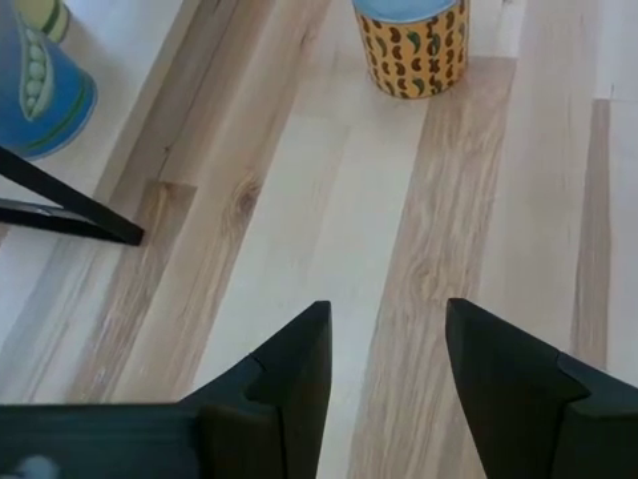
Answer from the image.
Question: Tell me the along-axis distance from the gripper's tips to the can at 3,81. Give it in cm. Tell me briefly.
Answer: Close to 12.3 centimeters.

Question: Shift needed to aim at the can at 3,81, excluding any forward motion, in cm? Tell me briefly.
Answer: Roughly 17.7 centimeters left and 5.9 centimeters up.

